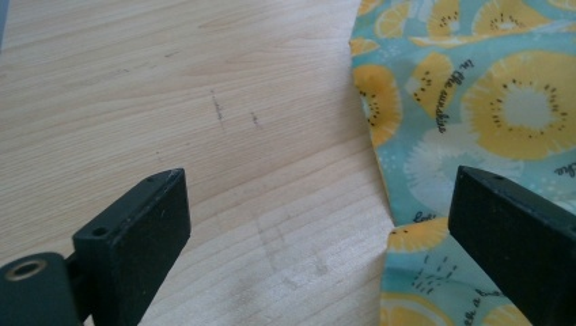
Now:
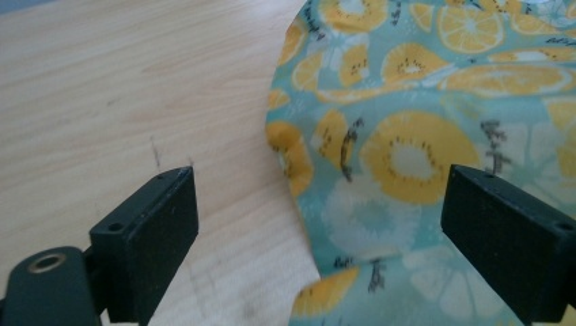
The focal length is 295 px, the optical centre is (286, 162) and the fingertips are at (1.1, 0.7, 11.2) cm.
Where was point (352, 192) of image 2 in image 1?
[443, 143]
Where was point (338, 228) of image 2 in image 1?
[422, 181]
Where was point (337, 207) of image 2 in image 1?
[423, 159]
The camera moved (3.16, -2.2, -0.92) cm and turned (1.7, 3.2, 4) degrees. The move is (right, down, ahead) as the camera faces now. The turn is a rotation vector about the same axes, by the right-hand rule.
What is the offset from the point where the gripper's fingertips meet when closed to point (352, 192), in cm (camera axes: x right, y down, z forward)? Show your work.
In image 1: (443, 143)
Lens distortion: small
Without the rotation = (443, 143) rotated by (-1.7, -3.2, -4) degrees = (421, 142)
Parallax in x = 421 - 352 = 69 px
Pixels from centre = 421 - 286 = 135 px
Depth = (focal length × move right - pixels from centre × move ahead) / parallax = (295 × 3.16 - 135 × (-0.92)) / 69 = (932.2 - (-124.2)) / 69 = 1056.4 / 69 = 15.3 cm
Right of the camera = (x - centre x) × depth / focal length = (352 - 286) × 15.3 / 295 = 3.4 cm
Down from the camera = (y - centre y) × depth / focal length = (192 - 162) × 15.3 / 295 = 1.6 cm
Offset = (right, down, depth) - fingertips = (3.4, 1.6, 15.3) - (1.1, 0.7, 11.2) = (2.3, 0.9, 4.1) cm
Between the fingers? no
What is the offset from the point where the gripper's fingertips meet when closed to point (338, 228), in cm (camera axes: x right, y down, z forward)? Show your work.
In image 1: (422, 181)
Lens distortion: small
Without the rotation = (422, 181) rotated by (-1.7, -3.2, -4) degrees = (404, 180)
Parallax in x = 404 - 338 = 66 px
Pixels from centre = 404 - 286 = 118 px
Depth = (focal length × move right - pixels from centre × move ahead) / parallax = (295 × 3.16 - 118 × (-0.92)) / 66 = (932.2 - (-108.56)) / 66 = 1040.76 / 66 = 15.8 cm
Right of the camera = (x - centre x) × depth / focal length = (338 - 286) × 15.8 / 295 = 2.8 cm
Down from the camera = (y - centre y) × depth / focal length = (228 - 162) × 15.8 / 295 = 3.5 cm
Offset = (right, down, depth) - fingertips = (2.8, 3.5, 15.8) - (1.1, 0.7, 11.2) = (1.7, 2.8, 4.6) cm
Between the fingers? no
